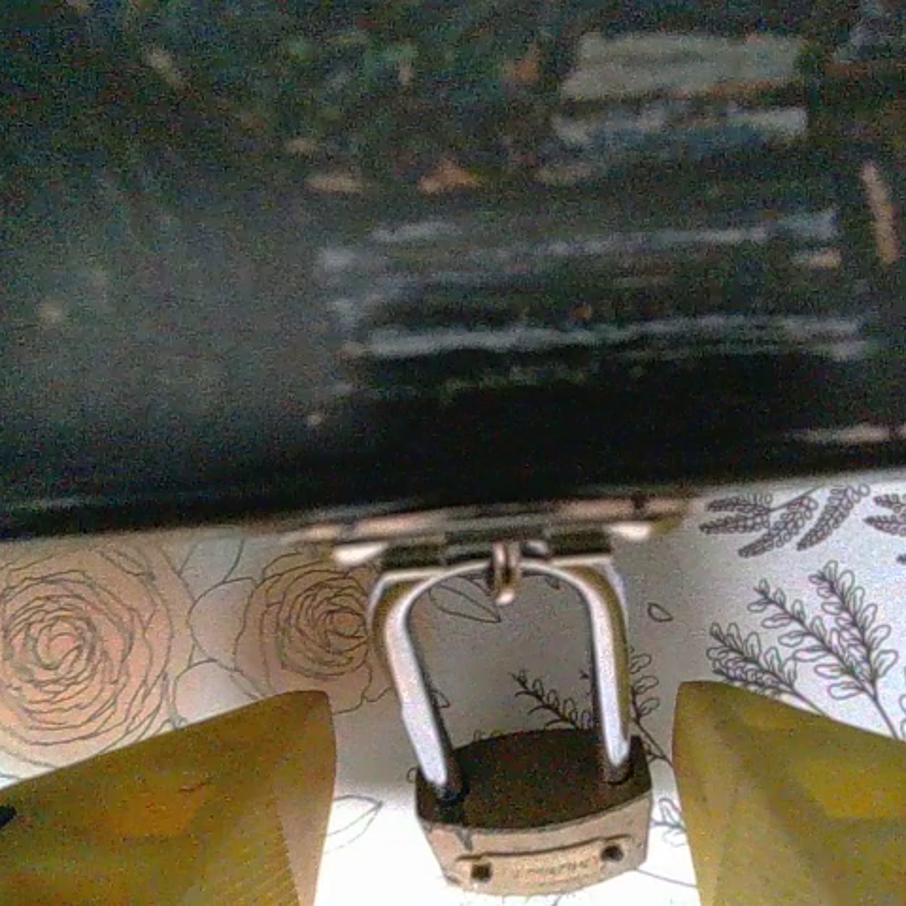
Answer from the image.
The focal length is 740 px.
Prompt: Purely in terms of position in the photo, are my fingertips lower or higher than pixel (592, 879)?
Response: Higher

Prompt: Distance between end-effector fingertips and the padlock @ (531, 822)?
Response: Approximately 0.6 in

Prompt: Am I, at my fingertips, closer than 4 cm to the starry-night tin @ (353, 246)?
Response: No

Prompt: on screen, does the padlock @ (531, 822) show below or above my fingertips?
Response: Below

